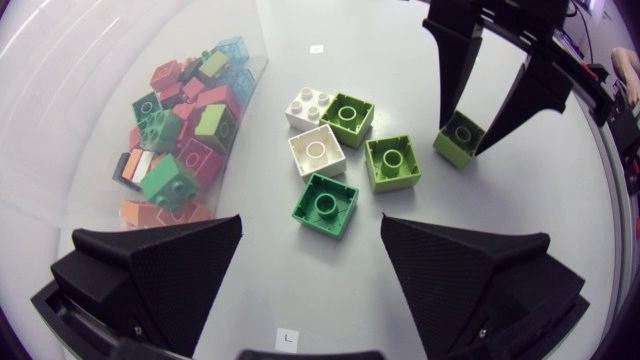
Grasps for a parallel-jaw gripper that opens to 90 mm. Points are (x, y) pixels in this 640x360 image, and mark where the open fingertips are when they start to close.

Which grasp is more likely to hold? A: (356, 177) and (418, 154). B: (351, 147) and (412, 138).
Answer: A

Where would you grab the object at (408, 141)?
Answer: [[356, 180], [420, 159]]

